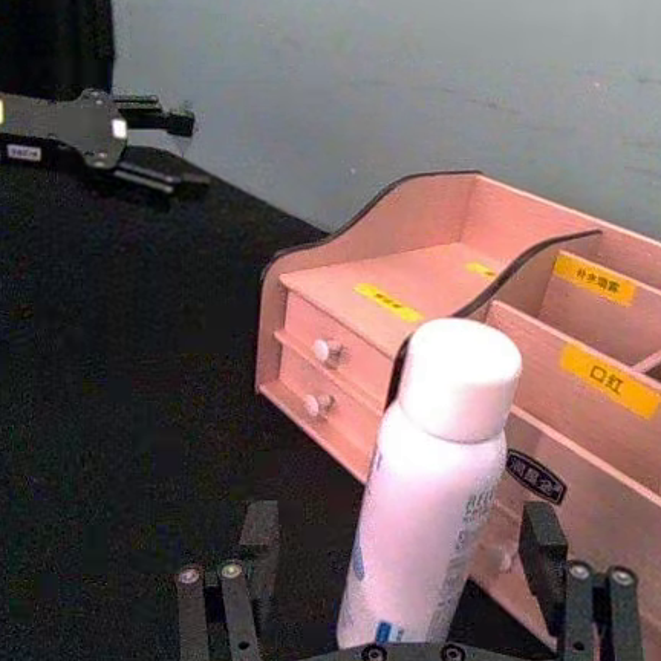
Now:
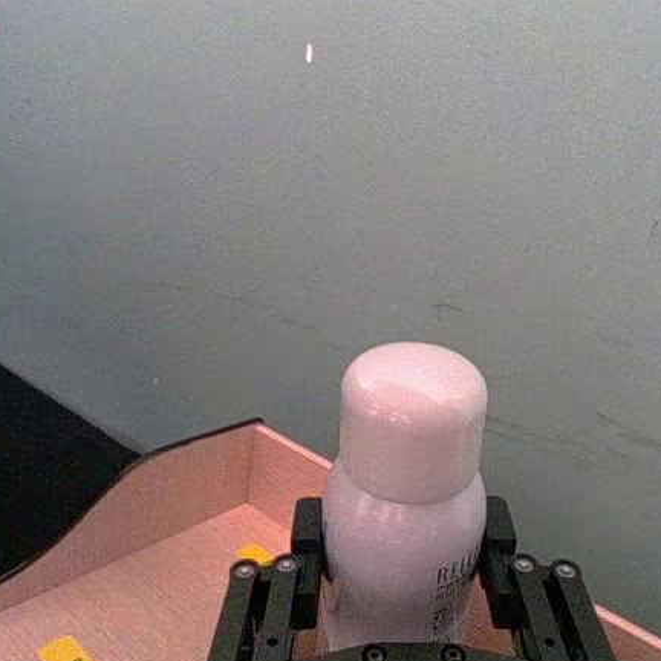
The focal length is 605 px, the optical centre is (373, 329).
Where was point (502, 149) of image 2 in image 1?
out of view
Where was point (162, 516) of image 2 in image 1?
[410, 231]
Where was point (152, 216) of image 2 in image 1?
[363, 16]
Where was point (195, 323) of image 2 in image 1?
[397, 114]
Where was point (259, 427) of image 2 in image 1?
[479, 176]
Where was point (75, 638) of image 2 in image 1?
[374, 285]
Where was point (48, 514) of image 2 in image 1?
hidden
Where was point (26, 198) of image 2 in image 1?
[235, 7]
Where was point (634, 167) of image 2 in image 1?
out of view
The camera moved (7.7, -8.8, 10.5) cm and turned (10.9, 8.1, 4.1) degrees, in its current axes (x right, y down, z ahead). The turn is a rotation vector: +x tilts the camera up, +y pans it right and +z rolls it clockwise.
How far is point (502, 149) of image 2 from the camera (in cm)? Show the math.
Same point in image 1: out of view, so can't triangulate
Estimated depth ≈ 33.2 cm
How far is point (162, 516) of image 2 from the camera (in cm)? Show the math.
Same point in image 1: (410, 231)
Lens distortion: small
Without the rotation = (410, 231) rotated by (-10.9, -8.1, -4.1) degrees = (321, 348)
Parallax in y = 348 − 516 = -168 px
Pixels from centre = 348 − 329 = 19 px
Depth = (focal length × move down − pixels from centre × move ahead) ÷ parallax = (605 × (-8.8) − 19 × 10.5) ÷ (-168) = (-5324 − 199.5) ÷ (-168) = -5523.5 ÷ (-168) = 32.9 cm
